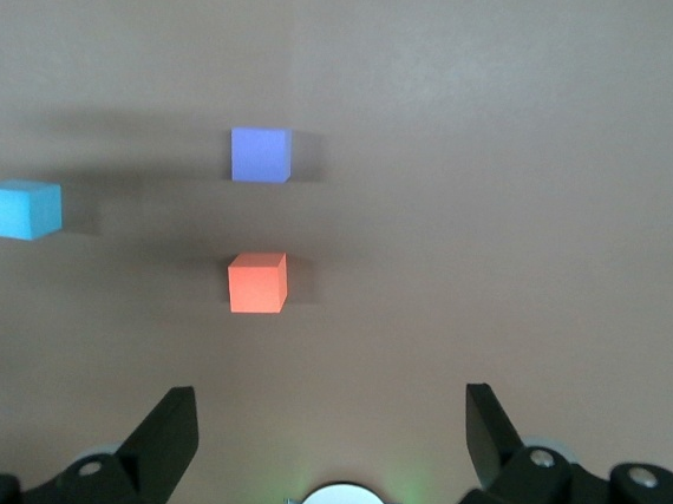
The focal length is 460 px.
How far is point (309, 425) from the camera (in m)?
0.688
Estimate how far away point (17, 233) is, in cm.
55.0
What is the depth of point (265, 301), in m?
0.572
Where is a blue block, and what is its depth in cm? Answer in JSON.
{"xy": [19, 209], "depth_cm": 54.3}
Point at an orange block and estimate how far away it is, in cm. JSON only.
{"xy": [257, 277], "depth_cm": 56.5}
